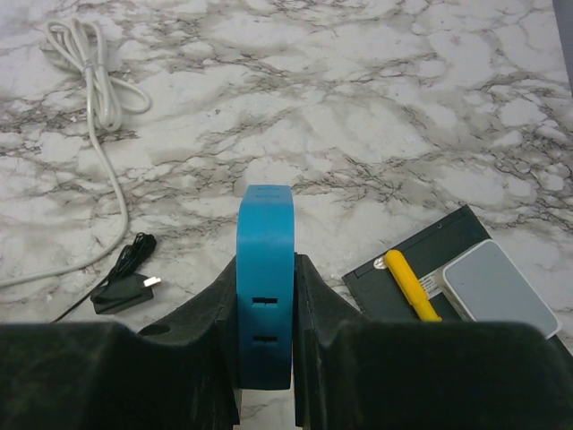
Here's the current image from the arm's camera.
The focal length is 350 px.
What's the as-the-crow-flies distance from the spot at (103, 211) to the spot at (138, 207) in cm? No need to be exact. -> 4
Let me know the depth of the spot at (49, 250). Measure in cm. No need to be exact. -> 40
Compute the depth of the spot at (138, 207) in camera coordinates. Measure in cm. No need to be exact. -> 41
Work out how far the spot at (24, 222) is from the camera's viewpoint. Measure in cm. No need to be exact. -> 41
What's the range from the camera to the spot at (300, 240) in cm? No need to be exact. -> 40
